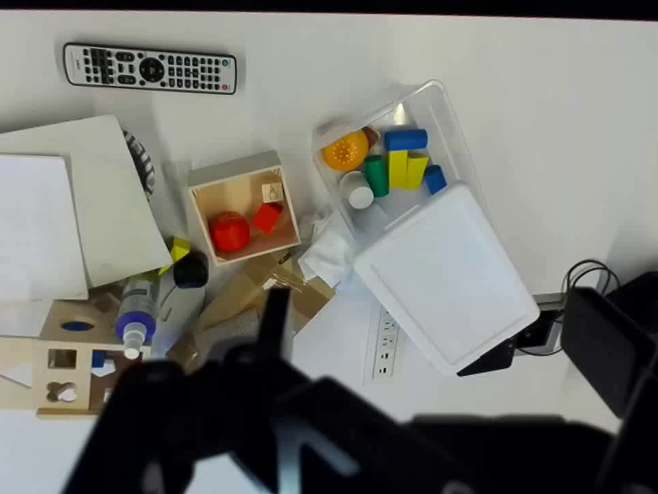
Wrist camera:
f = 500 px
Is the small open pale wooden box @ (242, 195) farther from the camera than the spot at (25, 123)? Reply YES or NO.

YES.

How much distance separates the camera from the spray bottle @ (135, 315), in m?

It's about 0.654 metres away.

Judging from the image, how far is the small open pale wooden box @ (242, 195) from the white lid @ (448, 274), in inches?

They're about 12.8 inches apart.

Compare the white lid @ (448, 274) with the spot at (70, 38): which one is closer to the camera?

That would be the spot at (70, 38).

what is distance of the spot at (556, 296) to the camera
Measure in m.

Looks like 1.004 metres.

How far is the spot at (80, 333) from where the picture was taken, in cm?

Depth: 66.4 centimetres.

